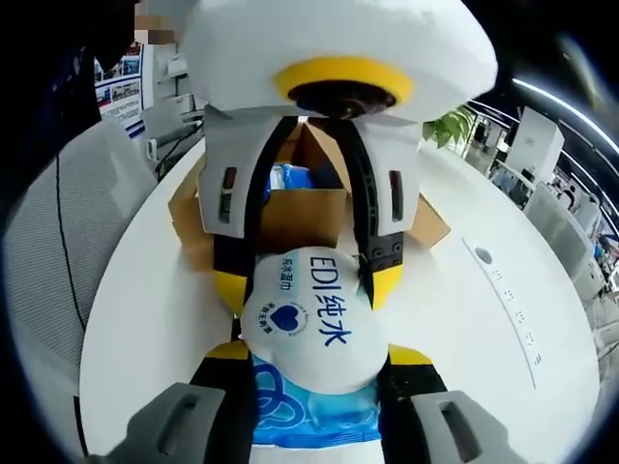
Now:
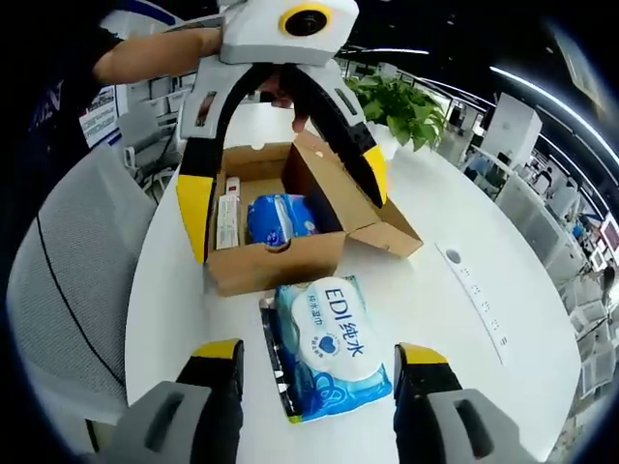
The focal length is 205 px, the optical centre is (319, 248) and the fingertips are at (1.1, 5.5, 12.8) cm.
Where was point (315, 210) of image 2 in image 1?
[318, 182]
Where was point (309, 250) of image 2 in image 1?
[298, 207]
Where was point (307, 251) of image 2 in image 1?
[294, 208]
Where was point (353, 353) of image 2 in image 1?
[328, 339]
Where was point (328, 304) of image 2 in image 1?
[309, 270]
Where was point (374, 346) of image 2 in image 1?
[368, 338]
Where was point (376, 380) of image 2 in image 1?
[364, 402]
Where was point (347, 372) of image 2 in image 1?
[309, 372]
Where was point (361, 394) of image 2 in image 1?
[334, 423]
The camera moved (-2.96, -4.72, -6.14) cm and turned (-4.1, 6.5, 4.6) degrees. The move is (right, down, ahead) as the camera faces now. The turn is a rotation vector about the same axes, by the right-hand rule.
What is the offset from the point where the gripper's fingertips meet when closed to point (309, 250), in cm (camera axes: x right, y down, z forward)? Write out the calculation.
Same point in image 1: (298, 207)
Lens distortion: small
Corrected for the turn = (298, 207) rotated by (4.1, -6.5, -4.6) degrees = (270, 193)
Parallax in y = 193 − 250 = -57 px
Pixels from centre = 193 − 248 = -55 px
Depth = (focal length × move down − pixels from centre × move ahead) / parallax = (205 × (-4.72) − (-55) × (-6.14)) / (-57) = (-967.6 − 337.7) / (-57) = -1305.3 / (-57) = 22.9 cm
Right of the camera = (x − centre x) × depth / focal length = (309 − 319) × 22.9 / 205 = -1.1 cm
Down from the camera = (y − centre y) × depth / focal length = (250 − 248) × 22.9 / 205 = 0.2 cm
Offset = (right, down, depth) − fingertips = (-1.1, 0.2, 22.9) − (1.1, 5.5, 12.8) = (-2.2, -5.3, 10.1) cm
Between the fingers? no
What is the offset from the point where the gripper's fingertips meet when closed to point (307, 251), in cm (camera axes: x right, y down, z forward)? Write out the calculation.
Same point in image 1: (294, 208)
Lens distortion: small
Corrected for the turn = (294, 208) rotated by (4.1, -6.5, -4.6) degrees = (265, 195)
Parallax in y = 195 − 251 = -56 px
Pixels from centre = 195 − 248 = -53 px
Depth = (focal length × move down − pixels from centre × move ahead) / parallax = (205 × (-4.72) − (-53) × (-6.14)) / (-56) = (-967.6 − 325.42) / (-56) = -1293.02 / (-56) = 23.1 cm
Right of the camera = (x − centre x) × depth / focal length = (307 − 319) × 23.1 / 205 = -1.4 cm
Down from the camera = (y − centre y) × depth / focal length = (251 − 248) × 23.1 / 205 = 0.3 cm
Offset = (right, down, depth) − fingertips = (-1.4, 0.3, 23.1) − (1.1, 5.5, 12.8) = (-2.5, -5.2, 10.3) cm
Between the fingers? no
